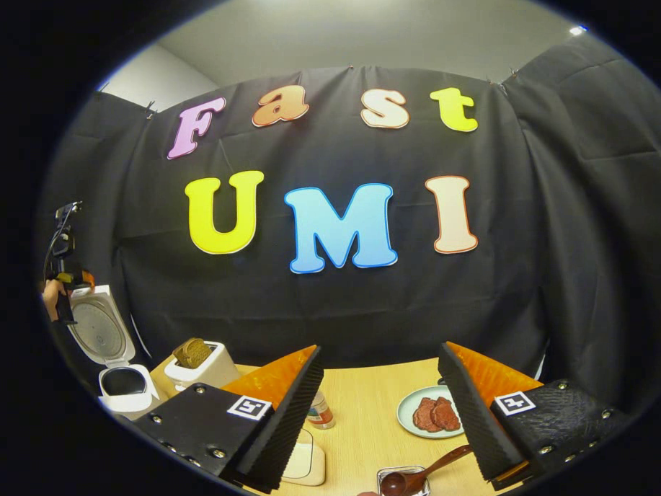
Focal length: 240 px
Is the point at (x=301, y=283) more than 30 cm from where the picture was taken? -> Yep
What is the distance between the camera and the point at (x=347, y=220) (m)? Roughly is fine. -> 0.72 m
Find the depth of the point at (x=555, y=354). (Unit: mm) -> 435 mm
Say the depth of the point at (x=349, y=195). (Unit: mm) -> 725 mm
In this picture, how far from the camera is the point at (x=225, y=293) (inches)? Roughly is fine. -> 30 in
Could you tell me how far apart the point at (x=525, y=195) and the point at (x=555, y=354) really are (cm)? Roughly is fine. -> 72 cm
